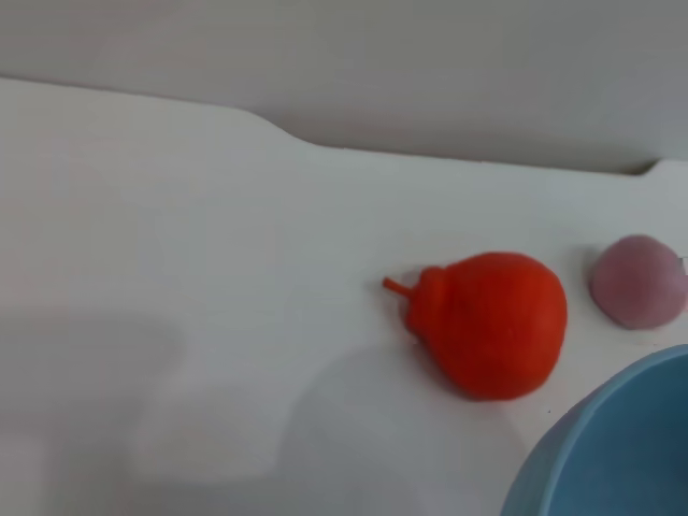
**Question:** Is the orange-red pear-shaped toy small enough across to fit a 40 mm opening?
**Answer:** No

**Question:** Depth estimate for the orange-red pear-shaped toy, please. Use mm.
**Answer:** 345 mm

**Question:** Tell me how far it is between the pink fruit at (639, 282) and the orange-red pear-shaped toy at (488, 312). Use mm.
**Answer:** 143 mm

